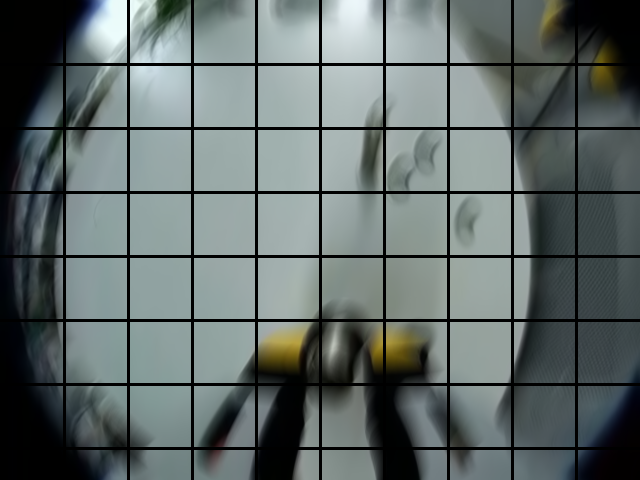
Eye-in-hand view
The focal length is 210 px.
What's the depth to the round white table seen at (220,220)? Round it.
0.15 metres
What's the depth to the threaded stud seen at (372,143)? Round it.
0.11 metres
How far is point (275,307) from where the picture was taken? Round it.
0.14 metres
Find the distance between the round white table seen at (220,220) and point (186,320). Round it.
0.10 metres
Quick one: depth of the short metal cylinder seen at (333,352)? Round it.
0.08 metres
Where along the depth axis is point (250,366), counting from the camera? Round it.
0.07 metres
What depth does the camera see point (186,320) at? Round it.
0.14 metres
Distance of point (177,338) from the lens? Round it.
0.14 metres
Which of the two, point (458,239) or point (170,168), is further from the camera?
point (170,168)
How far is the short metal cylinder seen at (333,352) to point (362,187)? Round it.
0.11 metres
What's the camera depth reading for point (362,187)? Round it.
0.15 metres
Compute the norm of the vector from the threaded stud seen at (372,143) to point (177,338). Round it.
0.22 metres
